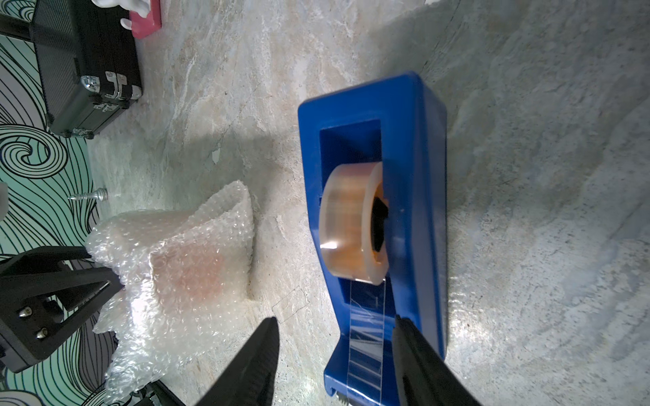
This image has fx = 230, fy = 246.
For the bubble wrap seen at [177, 255] to end up at the brownish tape roll seen at [353, 186], does it shift right or left?
A. right B. left
-> A
Gripper should close in on the brownish tape roll seen at [353, 186]. Down or up in the image?
A. up B. down
-> A
In the image, to move the bubble wrap seen at [177, 255] to the brownish tape roll seen at [353, 186], is the direction down or up?
A. down B. up
-> B
If a person carried the bubble wrap seen at [177, 255] to the brownish tape roll seen at [353, 186], would they be moving it farther from the camera or closer to the camera?
A. closer B. farther
-> A
